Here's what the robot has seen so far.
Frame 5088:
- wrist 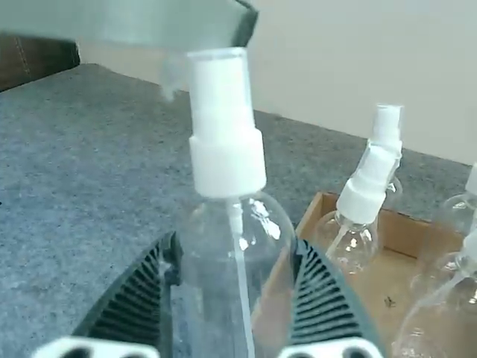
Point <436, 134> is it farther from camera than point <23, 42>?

No.

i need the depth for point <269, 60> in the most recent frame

~493 mm.

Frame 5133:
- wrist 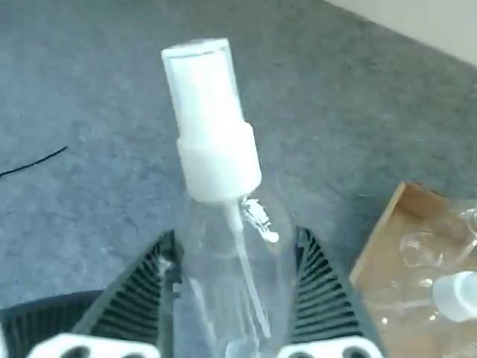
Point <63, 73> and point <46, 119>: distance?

~66 mm.

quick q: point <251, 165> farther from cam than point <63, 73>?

No.

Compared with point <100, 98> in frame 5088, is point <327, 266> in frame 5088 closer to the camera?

Yes.

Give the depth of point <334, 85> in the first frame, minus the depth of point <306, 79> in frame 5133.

86 mm.

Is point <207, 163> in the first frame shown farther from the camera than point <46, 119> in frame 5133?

No.

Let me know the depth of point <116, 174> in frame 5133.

~344 mm.

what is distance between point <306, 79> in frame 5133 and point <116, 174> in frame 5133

~228 mm.

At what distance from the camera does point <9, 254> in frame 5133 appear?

~318 mm.

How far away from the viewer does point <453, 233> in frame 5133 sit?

~293 mm.

